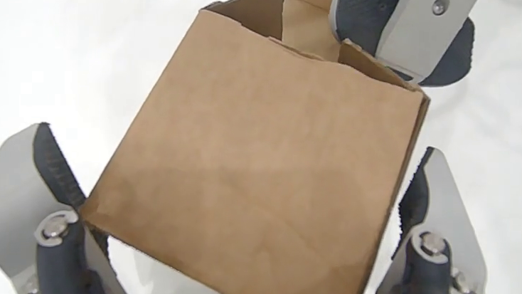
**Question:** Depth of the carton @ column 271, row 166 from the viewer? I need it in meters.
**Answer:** Roughly 0.098 meters.

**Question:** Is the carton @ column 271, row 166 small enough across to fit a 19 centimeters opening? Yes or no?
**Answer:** Yes.

